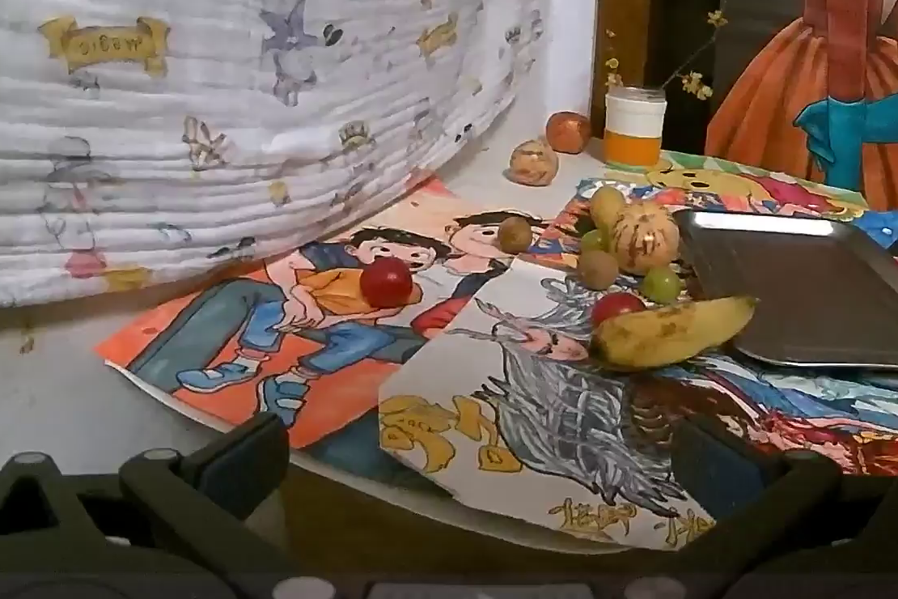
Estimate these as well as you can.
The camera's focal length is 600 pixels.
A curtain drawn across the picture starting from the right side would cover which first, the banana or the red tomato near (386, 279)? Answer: the banana
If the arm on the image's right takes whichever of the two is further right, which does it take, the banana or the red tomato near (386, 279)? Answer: the banana
